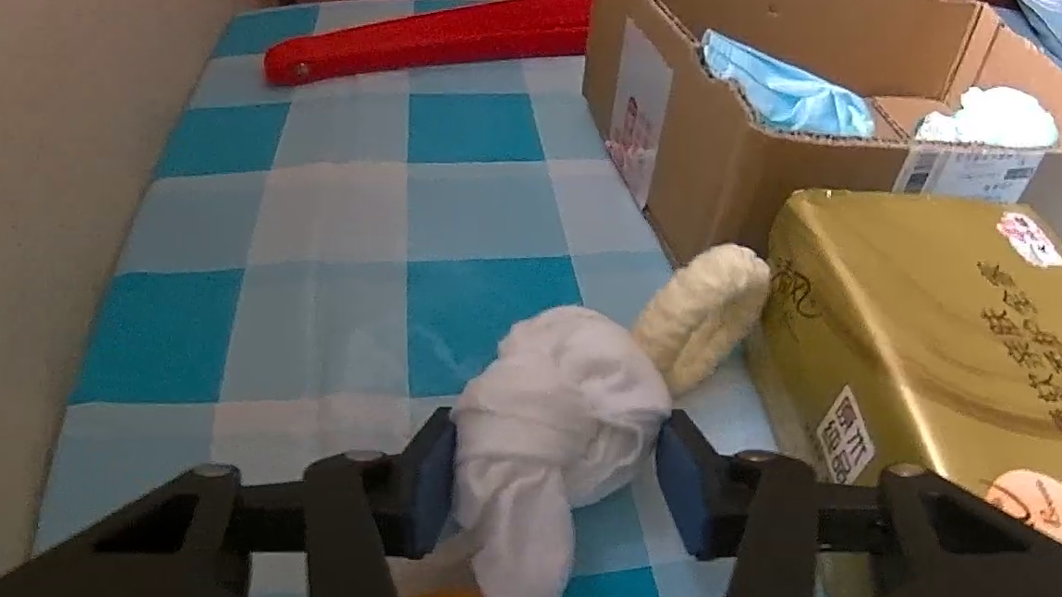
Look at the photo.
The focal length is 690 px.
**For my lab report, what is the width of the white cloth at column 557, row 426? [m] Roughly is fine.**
0.04 m.

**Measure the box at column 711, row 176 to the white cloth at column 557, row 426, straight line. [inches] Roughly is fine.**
4 in.

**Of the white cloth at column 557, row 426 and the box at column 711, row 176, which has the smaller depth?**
The white cloth.

